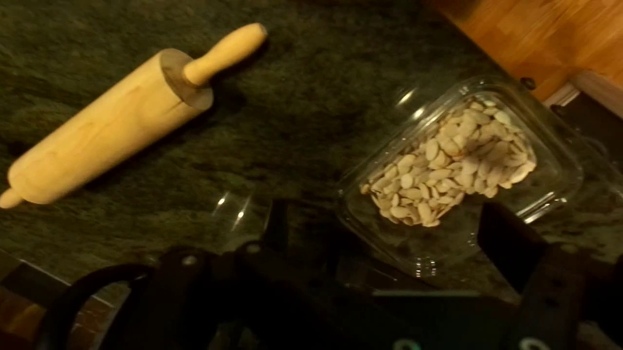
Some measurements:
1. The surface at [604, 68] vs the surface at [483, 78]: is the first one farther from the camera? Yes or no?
yes
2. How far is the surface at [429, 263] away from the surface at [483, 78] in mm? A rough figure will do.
236
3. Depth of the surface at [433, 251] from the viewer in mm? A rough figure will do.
433
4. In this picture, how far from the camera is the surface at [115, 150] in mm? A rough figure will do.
348
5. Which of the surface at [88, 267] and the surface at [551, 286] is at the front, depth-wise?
surface at [551, 286]
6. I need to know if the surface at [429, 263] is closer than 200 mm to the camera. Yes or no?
no
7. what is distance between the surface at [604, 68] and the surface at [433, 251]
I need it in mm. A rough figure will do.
1051
